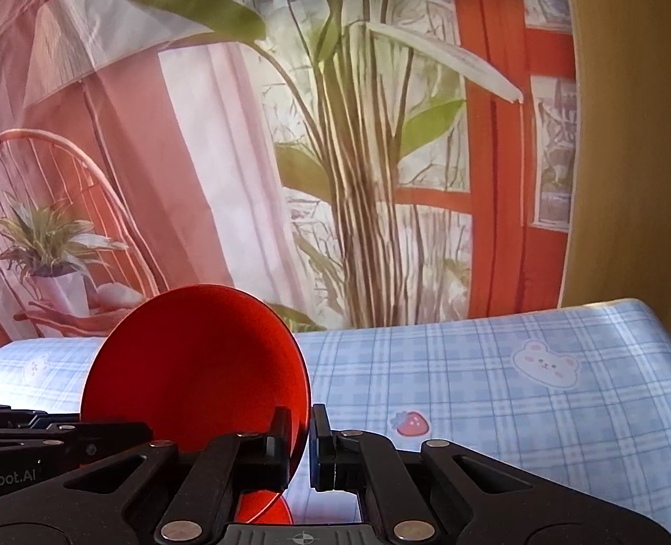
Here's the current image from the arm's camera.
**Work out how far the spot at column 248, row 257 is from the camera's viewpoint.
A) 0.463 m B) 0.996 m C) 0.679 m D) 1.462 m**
A) 0.463 m

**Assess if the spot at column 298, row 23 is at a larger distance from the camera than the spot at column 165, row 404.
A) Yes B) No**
A) Yes

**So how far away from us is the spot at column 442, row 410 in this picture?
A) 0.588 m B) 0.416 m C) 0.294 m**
C) 0.294 m

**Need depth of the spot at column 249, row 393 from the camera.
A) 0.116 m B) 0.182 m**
B) 0.182 m

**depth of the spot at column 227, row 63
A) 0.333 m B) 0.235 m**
A) 0.333 m

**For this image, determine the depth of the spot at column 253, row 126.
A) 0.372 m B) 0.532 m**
A) 0.372 m

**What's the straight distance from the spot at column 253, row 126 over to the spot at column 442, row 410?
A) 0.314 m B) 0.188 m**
A) 0.314 m

